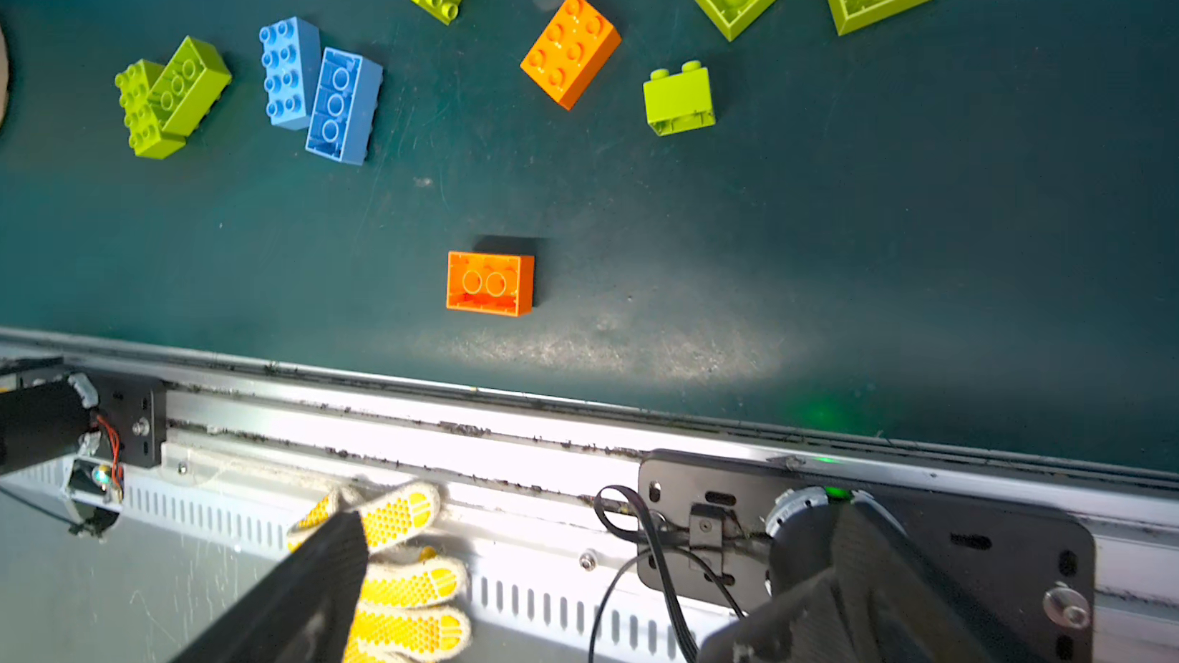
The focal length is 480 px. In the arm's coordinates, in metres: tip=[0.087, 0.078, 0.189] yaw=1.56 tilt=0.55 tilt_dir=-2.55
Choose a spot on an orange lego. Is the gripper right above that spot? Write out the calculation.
Orange lego: pixel (577, 44)
Spot straight below the gripper: (684, 352)
Error right in the image ≈ -0.055 m
Error up in the image ≈ 0.155 m
Image right, in the arm's axes = (cos(yaw), sin(yaw)) = (cos(1.56), sin(1.56)) = (0.011, 1.000)
Image up, in the arm's axes = (-sin(yaw), cos(yaw)) = (-1.000, 0.011)
Move = error right * image right + error up * image up = -0.055 * (0.011, 1.000) + 0.155 * (-1.000, 0.011) = (-0.156, -0.053) m
Goal = tip + move = (0.087, 0.078) + (-0.156, -0.053) = (-0.069, 0.025) m
Length of the move = sqrt((-0.156)^2 + (-0.053)^2) = 0.165 m
Lined up (within 0.02 m)? 0.165 >= 0.02, so no
